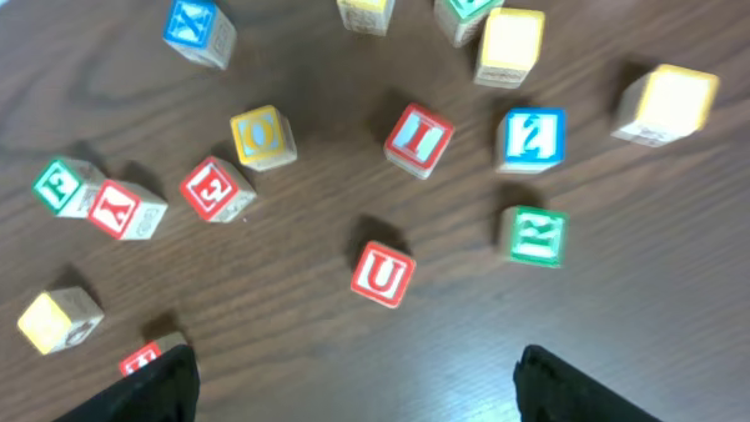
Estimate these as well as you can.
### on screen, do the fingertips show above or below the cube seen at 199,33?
below

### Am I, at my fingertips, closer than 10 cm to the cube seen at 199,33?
no

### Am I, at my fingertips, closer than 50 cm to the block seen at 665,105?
yes

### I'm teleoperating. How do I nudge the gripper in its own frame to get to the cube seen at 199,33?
9.8 cm left / 6.9 cm up / 21.2 cm forward

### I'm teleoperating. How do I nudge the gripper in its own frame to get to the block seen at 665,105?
16.9 cm right / 3.5 cm up / 15.3 cm forward

